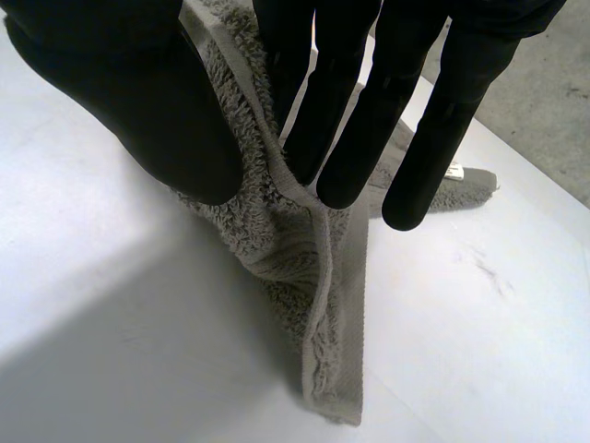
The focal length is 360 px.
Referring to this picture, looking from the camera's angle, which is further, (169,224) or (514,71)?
(514,71)

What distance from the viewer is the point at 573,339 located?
0.910 feet

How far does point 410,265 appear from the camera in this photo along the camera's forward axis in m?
0.246

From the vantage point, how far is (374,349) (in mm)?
186

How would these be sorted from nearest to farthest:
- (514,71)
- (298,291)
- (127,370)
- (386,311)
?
(127,370) < (298,291) < (386,311) < (514,71)

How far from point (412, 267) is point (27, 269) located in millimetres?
212

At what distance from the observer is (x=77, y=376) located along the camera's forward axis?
0.396 ft

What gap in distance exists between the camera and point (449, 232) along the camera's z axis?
11.78 inches

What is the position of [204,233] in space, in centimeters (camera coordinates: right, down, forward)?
(-4.4, 0.8, 18.3)

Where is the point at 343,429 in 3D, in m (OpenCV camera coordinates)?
(0.022, 0.088, 0.151)

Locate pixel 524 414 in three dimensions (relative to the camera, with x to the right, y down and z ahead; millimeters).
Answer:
(131, 111, 203)

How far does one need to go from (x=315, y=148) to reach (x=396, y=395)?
12.5cm

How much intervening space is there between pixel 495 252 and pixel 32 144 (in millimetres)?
337

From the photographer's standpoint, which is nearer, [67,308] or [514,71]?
[67,308]

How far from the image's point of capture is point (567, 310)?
0.993ft

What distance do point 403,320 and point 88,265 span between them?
0.539 ft

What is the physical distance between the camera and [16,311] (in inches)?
4.89

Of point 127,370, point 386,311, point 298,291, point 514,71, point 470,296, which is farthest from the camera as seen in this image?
point 514,71

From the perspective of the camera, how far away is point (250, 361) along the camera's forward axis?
15.2 cm

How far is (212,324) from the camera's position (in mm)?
155

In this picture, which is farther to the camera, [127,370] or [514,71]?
[514,71]

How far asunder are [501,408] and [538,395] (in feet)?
0.130

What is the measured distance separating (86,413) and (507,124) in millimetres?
649
